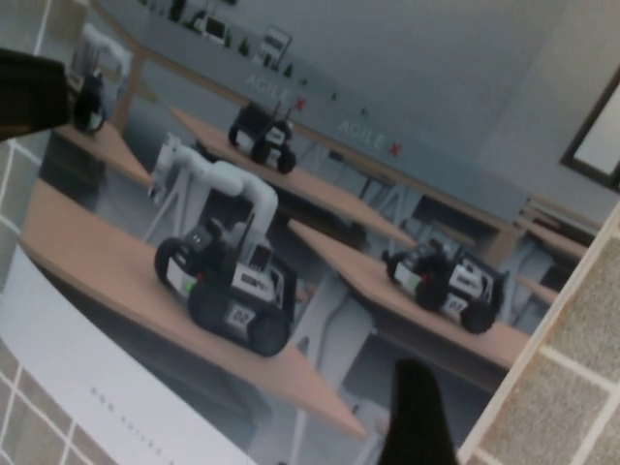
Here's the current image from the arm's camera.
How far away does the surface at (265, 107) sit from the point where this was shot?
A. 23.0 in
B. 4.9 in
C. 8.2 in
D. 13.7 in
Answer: C. 8.2 in
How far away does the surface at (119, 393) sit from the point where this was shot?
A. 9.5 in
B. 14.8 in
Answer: A. 9.5 in
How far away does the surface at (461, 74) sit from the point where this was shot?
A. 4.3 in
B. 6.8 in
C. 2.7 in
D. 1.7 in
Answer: B. 6.8 in
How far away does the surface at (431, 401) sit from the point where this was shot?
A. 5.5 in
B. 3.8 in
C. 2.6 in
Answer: B. 3.8 in
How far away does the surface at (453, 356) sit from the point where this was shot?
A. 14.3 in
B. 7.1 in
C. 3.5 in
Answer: B. 7.1 in
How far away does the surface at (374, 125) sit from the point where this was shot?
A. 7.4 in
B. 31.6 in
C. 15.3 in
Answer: A. 7.4 in
